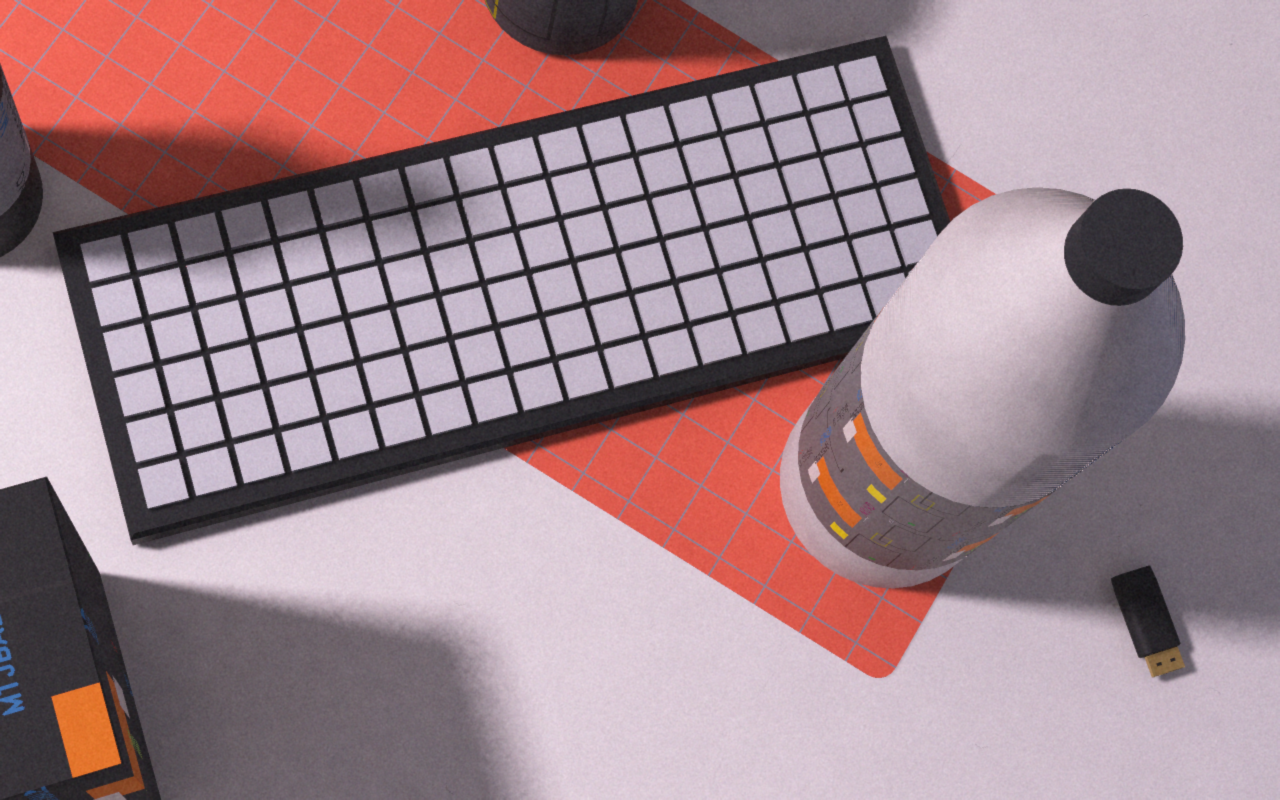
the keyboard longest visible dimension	35.7 cm.
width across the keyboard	13.1 cm.
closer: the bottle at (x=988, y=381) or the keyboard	The bottle.
